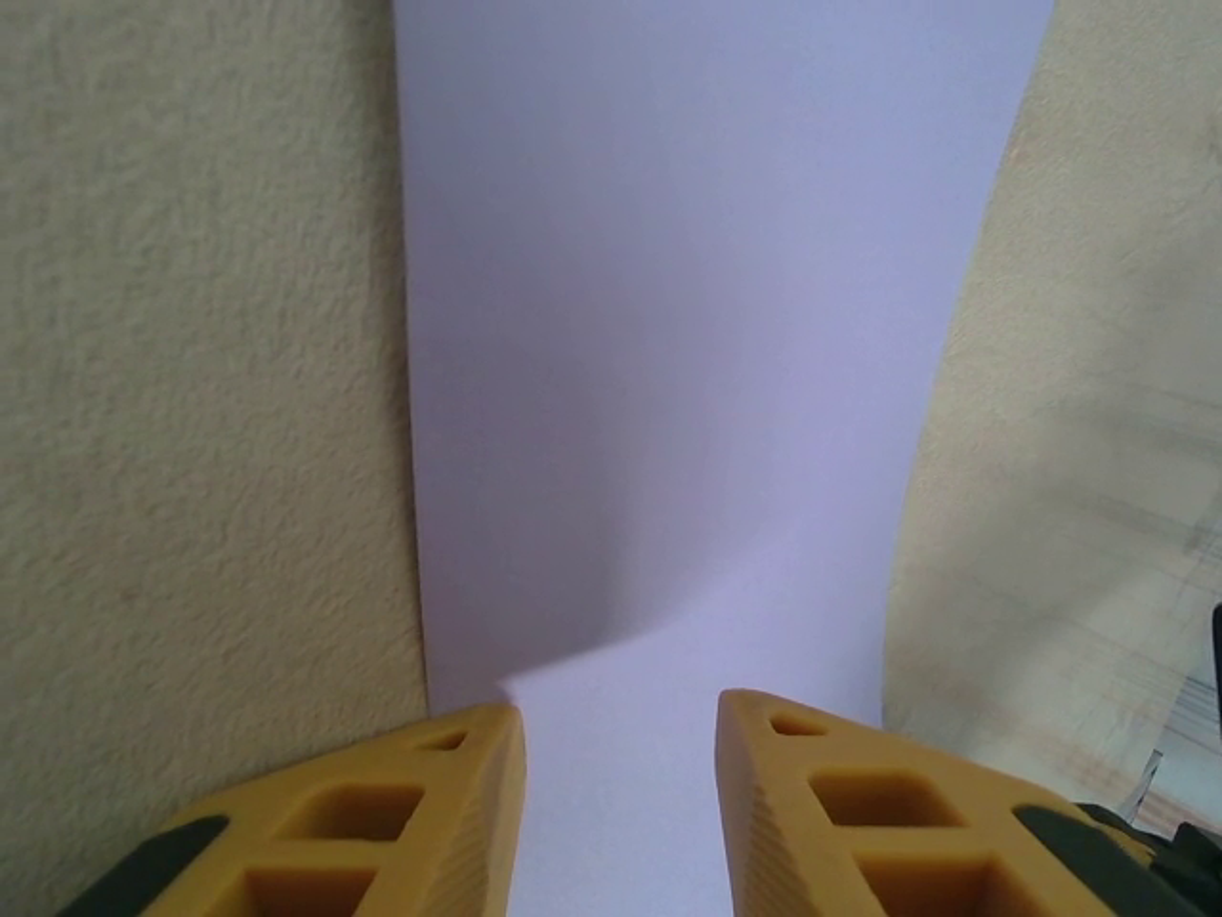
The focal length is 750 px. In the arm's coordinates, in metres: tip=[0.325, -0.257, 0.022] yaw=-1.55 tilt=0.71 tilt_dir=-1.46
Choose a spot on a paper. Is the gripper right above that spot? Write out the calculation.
Paper: pixel (707, 344)
Where the gripper would land: (573, 694)
Offset right in the picture ≈ 0.020 m
Offset up in the picture ≈ 0.045 m
Picture right, in the arm's axes = (cos(yaw), sin(yaw)) = (cos(-1.55), sin(-1.55)) = (0.021, -1.000)
Picture up, in the arm's axes = (-sin(yaw), cos(yaw)) = (1.000, 0.021)
Move = offset right × picture right + offset up × picture up = 0.020 × (0.021, -1.000) + 0.045 × (1.000, 0.021) = (0.045, -0.019) m
New position = tip + move = (0.325, -0.257) + (0.045, -0.019) = (0.370, -0.276) m
Length of the move = √(0.045² + (-0.019)²) = 0.049 m
Lined up (within 0.02 m)? 0.049 ≥ 0.02, so no
